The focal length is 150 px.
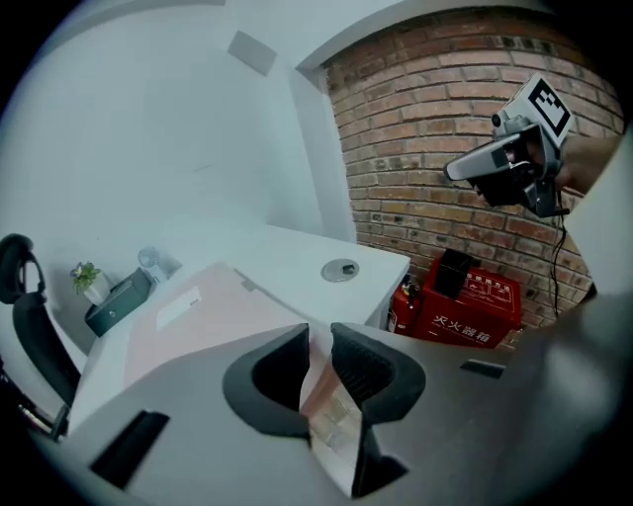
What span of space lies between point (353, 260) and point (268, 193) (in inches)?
20.94

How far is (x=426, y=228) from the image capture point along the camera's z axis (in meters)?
0.51

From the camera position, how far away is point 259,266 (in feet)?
1.06

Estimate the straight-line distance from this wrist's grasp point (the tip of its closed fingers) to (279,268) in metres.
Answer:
0.21

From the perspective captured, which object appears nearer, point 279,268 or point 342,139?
point 279,268

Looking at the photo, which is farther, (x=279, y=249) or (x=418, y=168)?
(x=418, y=168)

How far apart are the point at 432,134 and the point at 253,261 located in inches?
26.20

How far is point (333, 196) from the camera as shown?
0.67 meters

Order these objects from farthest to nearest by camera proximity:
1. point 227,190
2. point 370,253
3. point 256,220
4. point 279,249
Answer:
point 256,220 → point 227,190 → point 279,249 → point 370,253

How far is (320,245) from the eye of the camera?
34.8 centimetres

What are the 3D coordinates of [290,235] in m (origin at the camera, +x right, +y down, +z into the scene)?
(-0.082, -0.047, 0.451)

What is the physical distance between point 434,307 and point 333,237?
20.63 inches

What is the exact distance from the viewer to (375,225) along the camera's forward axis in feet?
2.24

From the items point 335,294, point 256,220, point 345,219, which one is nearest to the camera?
point 335,294

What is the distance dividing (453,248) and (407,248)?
0.19 m

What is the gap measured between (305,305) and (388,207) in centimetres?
56.9

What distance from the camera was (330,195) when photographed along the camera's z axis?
0.65m

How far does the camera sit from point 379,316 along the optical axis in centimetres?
18.1

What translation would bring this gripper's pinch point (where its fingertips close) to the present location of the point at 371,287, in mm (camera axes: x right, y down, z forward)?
(69, -2, 92)

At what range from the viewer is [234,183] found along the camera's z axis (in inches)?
20.42

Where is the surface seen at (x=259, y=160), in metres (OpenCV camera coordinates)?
(-0.245, -0.386, 0.556)

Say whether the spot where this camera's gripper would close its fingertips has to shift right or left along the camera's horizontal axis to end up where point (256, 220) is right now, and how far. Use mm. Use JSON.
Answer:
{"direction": "left", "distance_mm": 272}

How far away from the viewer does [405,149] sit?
0.43 meters

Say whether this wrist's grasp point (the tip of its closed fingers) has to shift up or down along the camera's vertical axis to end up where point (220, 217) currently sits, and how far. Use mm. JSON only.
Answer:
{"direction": "up", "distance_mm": 182}

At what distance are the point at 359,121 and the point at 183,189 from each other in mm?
718

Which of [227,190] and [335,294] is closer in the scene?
[335,294]

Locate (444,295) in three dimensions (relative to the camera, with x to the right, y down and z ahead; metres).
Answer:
(0.403, 0.140, 0.377)
